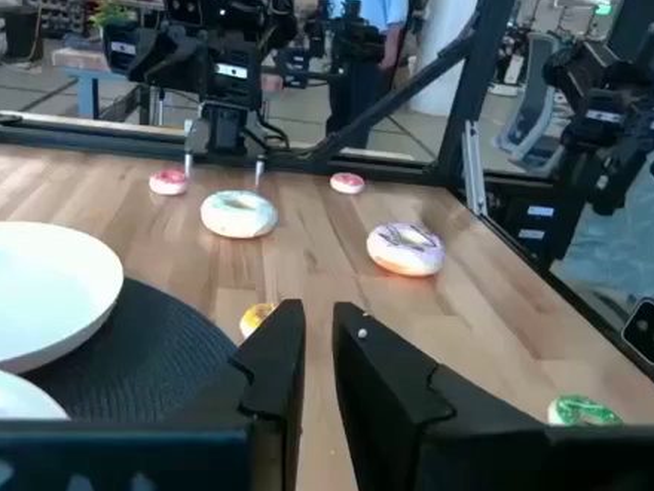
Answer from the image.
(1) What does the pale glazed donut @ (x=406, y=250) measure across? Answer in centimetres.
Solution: Best guess: 8 cm.
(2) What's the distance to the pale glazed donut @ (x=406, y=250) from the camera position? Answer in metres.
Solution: Close to 0.49 m.
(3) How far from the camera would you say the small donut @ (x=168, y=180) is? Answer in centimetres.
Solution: It's roughly 62 cm from the lens.
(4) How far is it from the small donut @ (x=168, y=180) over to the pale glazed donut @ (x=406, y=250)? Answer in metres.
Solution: Estimated: 0.31 m.
